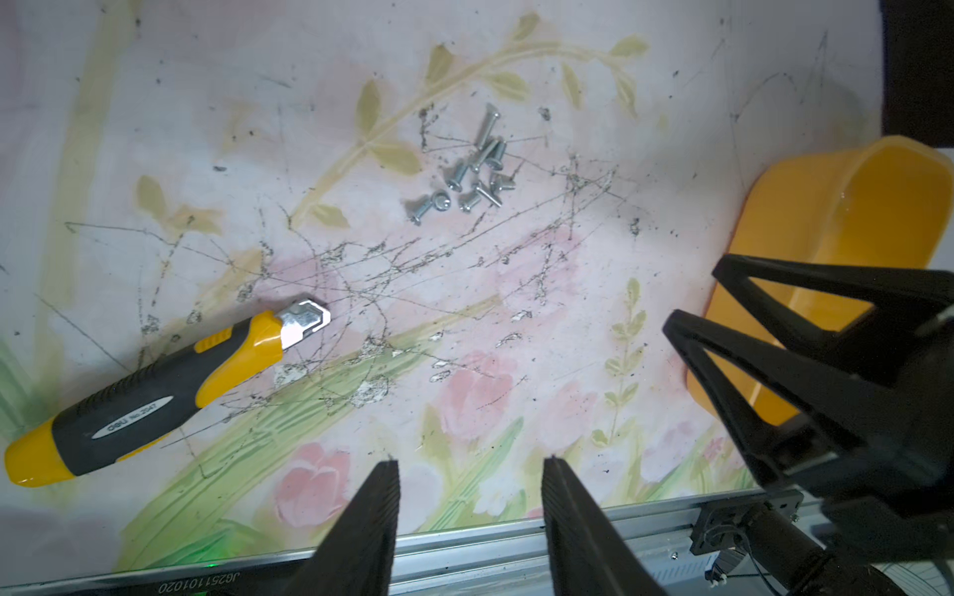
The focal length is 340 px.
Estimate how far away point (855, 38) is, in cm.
27.6
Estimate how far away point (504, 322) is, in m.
0.250
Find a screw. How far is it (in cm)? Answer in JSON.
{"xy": [492, 108], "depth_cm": 20.3}
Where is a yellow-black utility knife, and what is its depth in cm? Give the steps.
Position in the image: (124, 418)
Edges: (152, 363), (184, 422)
Size in the image = √((184 − 152)² + (422 − 363)²) = 67 px
Real size ≈ 3.4 cm
Distance = focal length × real size / size in the image = 340 × 3.4 / 67 = 17.3 cm
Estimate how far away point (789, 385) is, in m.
0.130
